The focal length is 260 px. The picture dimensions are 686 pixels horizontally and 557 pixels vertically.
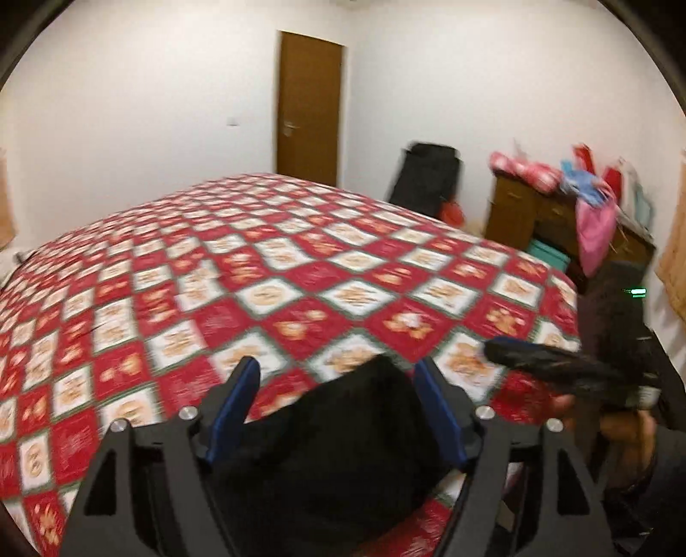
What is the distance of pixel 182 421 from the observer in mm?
72

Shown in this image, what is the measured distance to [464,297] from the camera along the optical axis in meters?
0.380

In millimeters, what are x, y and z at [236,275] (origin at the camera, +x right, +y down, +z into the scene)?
(-187, -31, 476)

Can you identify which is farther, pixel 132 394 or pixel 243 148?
pixel 243 148

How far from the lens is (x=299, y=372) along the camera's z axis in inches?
11.62

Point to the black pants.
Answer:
(360, 445)

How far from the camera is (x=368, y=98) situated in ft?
7.673

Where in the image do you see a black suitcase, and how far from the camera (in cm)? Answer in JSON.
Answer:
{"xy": [428, 180], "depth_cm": 211.5}

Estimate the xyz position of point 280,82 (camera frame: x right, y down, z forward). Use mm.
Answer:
(-549, -2101, 1971)

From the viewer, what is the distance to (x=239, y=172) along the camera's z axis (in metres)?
2.248

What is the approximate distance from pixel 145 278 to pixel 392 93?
2.825 m

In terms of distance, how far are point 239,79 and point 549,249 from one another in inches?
111.28

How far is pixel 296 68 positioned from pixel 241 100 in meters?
0.698

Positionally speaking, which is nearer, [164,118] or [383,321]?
[383,321]

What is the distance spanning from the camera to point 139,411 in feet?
0.714

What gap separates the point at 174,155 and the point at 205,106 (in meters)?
0.522

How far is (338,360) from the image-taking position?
0.304 m

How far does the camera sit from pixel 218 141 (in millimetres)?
1936

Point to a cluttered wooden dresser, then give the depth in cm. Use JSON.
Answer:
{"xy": [553, 214], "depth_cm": 110.2}

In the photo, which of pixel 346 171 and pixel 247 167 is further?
pixel 346 171

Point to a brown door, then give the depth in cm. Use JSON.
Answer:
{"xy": [308, 107], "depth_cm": 230.2}
